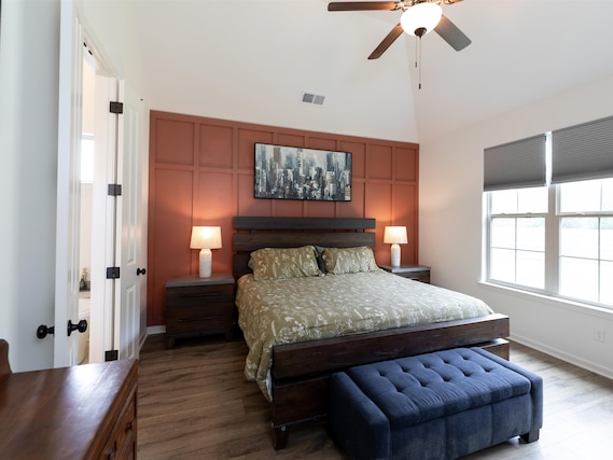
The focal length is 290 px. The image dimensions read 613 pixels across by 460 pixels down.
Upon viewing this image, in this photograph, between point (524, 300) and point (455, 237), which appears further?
point (455, 237)

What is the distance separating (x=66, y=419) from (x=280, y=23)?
3.62 m

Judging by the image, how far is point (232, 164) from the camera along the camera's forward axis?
390cm

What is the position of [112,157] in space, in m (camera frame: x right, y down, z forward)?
(-1.40, -0.52, 2.16)

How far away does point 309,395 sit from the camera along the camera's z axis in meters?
1.81

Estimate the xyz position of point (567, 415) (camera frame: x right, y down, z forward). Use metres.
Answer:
(1.84, 1.30, 1.97)

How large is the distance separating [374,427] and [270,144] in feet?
11.4

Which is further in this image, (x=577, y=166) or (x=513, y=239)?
(x=513, y=239)

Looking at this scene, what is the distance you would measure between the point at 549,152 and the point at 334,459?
3.55 meters

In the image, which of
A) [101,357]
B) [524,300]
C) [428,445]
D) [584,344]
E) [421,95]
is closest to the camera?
[428,445]

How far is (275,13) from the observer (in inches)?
120

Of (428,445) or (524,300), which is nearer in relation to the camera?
(428,445)

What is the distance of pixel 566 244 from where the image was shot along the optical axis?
2956mm

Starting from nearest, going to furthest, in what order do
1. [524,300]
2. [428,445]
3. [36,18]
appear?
[36,18]
[428,445]
[524,300]

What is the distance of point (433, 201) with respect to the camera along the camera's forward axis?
454 cm

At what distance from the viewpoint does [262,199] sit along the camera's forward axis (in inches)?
159

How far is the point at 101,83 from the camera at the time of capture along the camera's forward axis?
7.02 feet

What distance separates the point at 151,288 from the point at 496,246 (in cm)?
440

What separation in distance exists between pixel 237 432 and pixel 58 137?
1891mm

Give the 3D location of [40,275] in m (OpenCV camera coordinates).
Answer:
(-1.12, 0.19, 1.27)

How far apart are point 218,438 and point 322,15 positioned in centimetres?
391

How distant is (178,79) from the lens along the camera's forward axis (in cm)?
346

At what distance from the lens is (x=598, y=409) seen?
2.02 metres
